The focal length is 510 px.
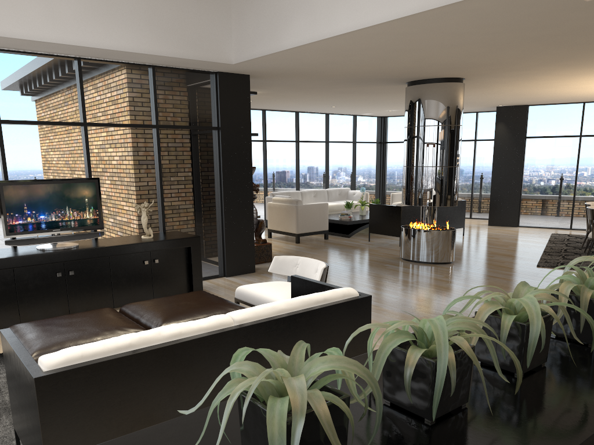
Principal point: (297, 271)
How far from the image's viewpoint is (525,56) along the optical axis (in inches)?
229

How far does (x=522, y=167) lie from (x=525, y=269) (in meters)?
5.13

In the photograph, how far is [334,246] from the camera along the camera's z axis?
9619 mm

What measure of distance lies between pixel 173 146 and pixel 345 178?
26.0 ft

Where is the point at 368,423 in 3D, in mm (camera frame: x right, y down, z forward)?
(155, 331, 1116)

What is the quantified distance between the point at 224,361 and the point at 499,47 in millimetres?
4554

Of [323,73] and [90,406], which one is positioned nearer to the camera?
[90,406]

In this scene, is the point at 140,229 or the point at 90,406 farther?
the point at 140,229

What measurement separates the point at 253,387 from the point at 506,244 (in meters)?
9.74

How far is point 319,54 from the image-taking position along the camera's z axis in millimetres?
5606

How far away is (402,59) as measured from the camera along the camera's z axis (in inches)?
235

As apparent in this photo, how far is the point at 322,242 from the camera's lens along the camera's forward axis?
33.1 feet

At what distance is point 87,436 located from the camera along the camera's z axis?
2321mm

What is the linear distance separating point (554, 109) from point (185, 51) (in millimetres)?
8871

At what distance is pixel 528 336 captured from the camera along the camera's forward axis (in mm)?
1318

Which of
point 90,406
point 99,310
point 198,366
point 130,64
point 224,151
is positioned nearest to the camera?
point 90,406

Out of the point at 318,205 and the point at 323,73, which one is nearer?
the point at 323,73

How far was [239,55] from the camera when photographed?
5.99m

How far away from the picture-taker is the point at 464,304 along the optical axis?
19.0 feet

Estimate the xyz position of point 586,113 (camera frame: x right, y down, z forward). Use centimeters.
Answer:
(618, -337, 1092)

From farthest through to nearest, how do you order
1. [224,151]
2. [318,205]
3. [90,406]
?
1. [318,205]
2. [224,151]
3. [90,406]

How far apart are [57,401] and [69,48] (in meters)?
4.26

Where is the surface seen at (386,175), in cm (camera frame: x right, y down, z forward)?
(256, -273, 1461)
